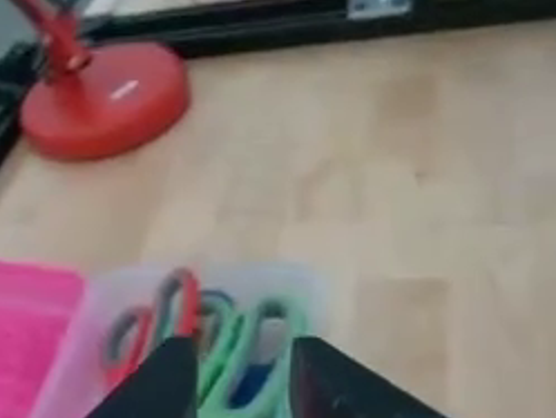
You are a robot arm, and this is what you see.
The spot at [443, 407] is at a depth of 0.350 meters.
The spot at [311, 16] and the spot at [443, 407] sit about 0.398 meters from each other.
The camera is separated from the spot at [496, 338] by 0.377 meters.
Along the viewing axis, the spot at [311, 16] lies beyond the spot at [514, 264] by 0.234 meters.
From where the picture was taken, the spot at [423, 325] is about 0.391 meters away.
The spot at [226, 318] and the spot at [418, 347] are 0.100 meters apart.
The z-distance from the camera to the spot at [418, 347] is 0.379 meters.
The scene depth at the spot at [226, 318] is 0.358 meters.
